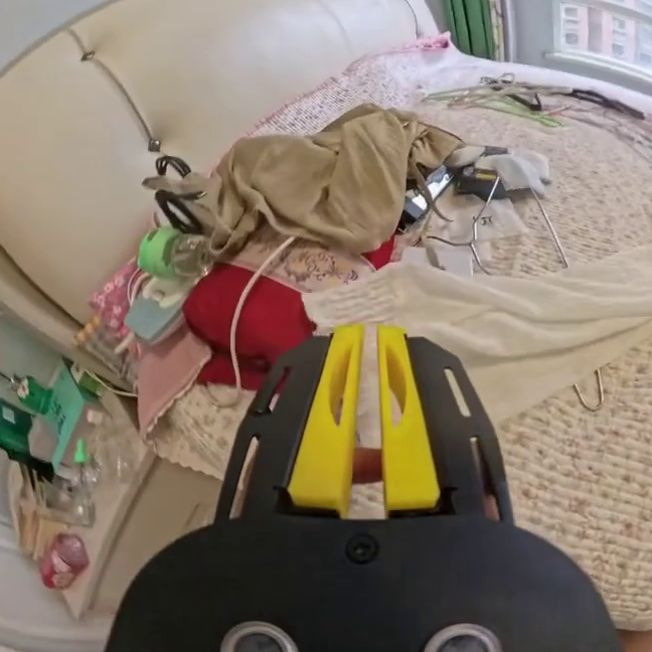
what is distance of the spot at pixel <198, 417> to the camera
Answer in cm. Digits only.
33.7
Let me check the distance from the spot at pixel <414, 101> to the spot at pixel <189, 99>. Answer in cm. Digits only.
64.8
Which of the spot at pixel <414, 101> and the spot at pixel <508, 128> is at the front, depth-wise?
spot at pixel <508, 128>
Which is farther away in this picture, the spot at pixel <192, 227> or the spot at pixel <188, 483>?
spot at pixel <188, 483>
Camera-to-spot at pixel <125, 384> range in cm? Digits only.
48.9
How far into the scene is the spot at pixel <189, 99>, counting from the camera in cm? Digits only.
42.7
